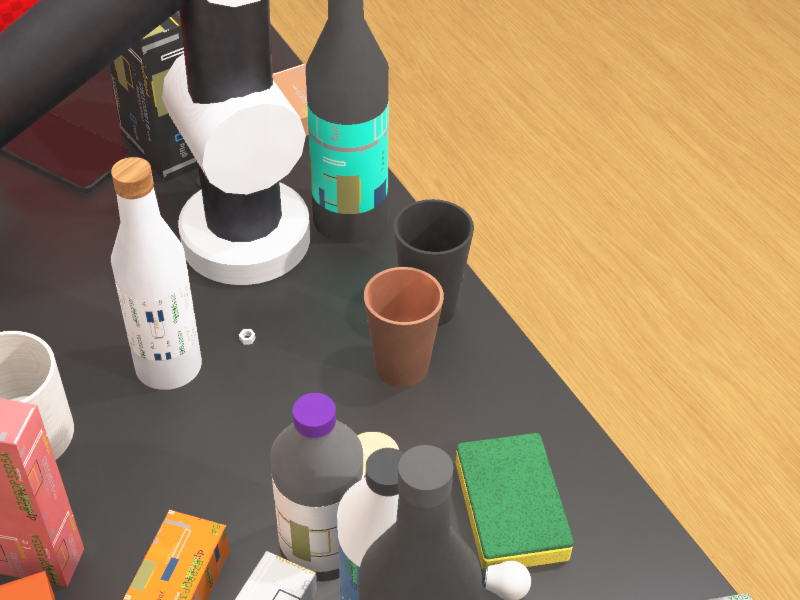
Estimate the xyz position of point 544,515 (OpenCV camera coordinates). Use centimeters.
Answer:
(11.5, 17.2, 96.4)

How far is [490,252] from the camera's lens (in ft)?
8.31

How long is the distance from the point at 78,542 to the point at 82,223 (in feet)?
1.28

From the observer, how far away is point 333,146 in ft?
3.69

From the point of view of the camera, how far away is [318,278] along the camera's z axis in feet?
3.87

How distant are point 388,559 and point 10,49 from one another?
1.807ft

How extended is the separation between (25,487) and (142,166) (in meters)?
0.26

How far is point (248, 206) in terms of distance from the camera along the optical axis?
3.706 feet

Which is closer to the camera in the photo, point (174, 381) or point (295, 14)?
point (174, 381)

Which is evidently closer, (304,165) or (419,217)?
(419,217)

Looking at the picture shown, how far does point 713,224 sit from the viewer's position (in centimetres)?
260.1

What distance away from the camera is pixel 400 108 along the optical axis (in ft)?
9.39

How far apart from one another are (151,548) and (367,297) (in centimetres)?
27.3

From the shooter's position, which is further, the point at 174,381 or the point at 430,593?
the point at 174,381

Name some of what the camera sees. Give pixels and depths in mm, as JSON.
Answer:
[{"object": "bottle", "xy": [313, 483], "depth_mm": 860}, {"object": "bulb", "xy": [507, 580], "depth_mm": 922}]

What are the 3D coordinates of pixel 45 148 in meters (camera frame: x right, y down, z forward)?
(-0.379, -0.162, 1.295)

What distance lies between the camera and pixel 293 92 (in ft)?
4.39

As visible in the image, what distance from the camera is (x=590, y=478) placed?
102.1 centimetres
